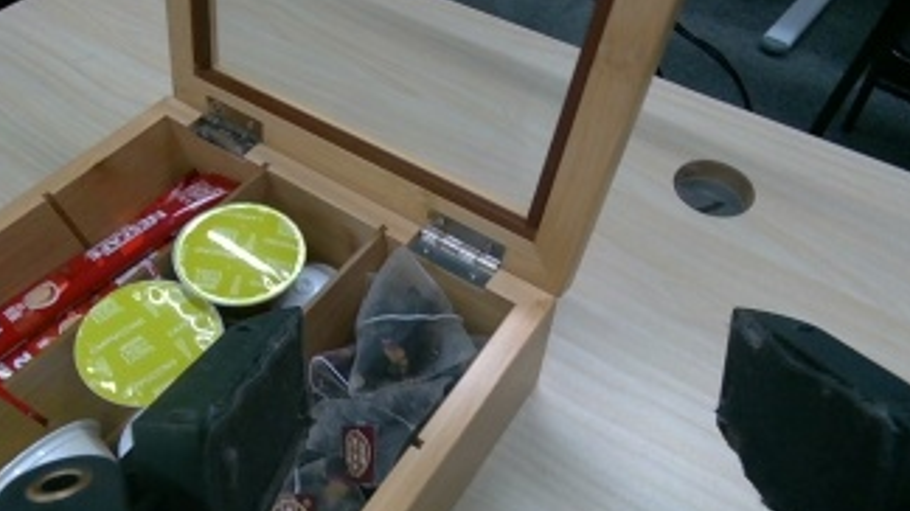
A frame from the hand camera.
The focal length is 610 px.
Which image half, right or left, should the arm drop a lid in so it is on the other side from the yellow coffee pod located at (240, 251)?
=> Right
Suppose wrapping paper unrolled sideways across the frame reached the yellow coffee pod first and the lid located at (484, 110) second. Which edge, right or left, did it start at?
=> Left
